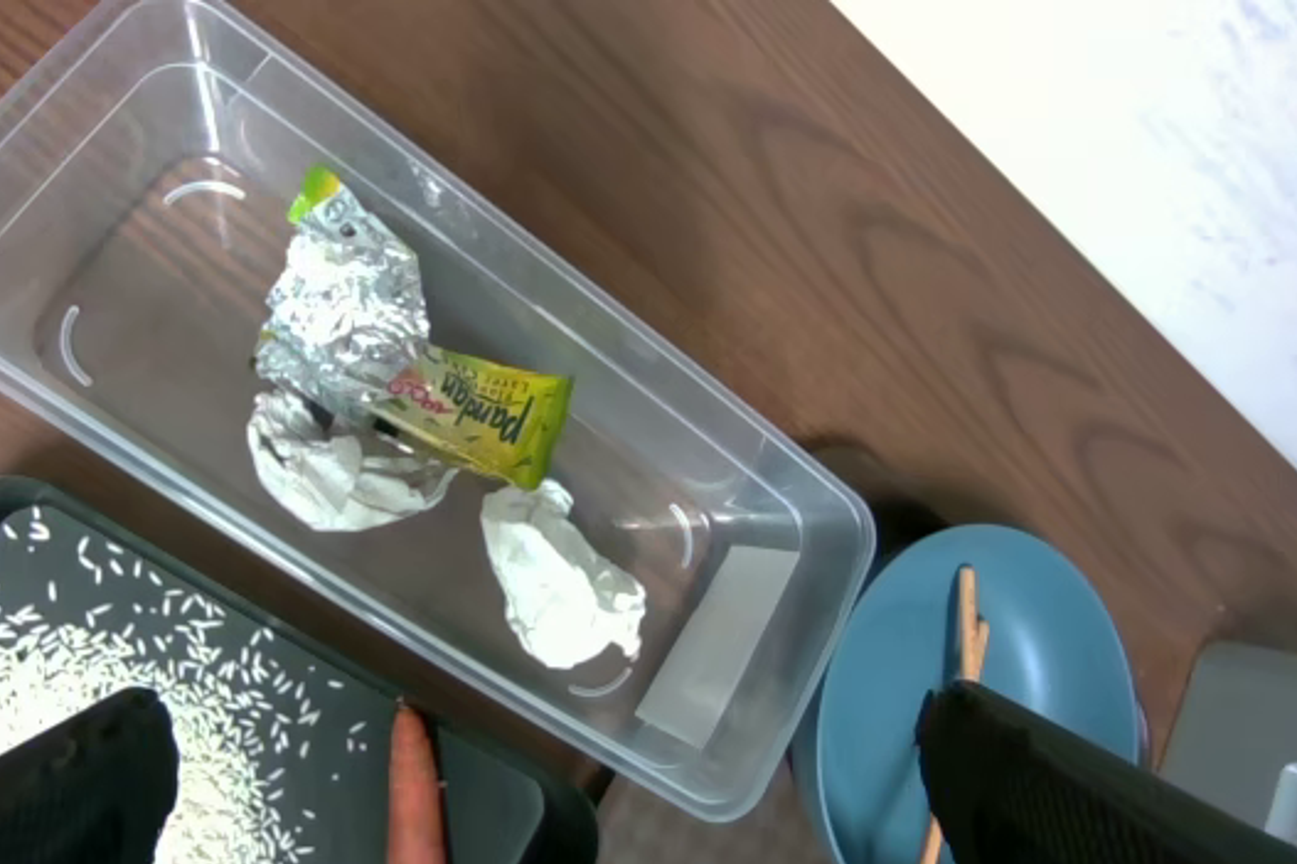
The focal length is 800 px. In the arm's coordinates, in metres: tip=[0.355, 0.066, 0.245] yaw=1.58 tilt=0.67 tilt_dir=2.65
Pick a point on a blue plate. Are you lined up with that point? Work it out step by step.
Blue plate: pixel (1054, 660)
Where the gripper would land if lowered straight down: (319, 593)
Offset right in the image ~ 0.381 m
Offset up in the image ~ -0.039 m
Image right, in the arm's axes = (cos(yaw), sin(yaw)) = (cos(1.58), sin(1.58)) = (-0.009, 1.000)
Image up, in the arm's axes = (-sin(yaw), cos(yaw)) = (-1.000, -0.009)
Move = offset right * image right + offset up * image up = 0.381 * (-0.009, 1.000) + (-0.039) * (-1.000, -0.009) = (0.036, 0.381) m
Target = tip + move = (0.355, 0.066) + (0.036, 0.381) = (0.391, 0.447) m
Distance to move = sqrt(0.036**2 + 0.381**2) = 0.383 m
Lined up (within 0.02 m)? 0.383 >= 0.02, so no
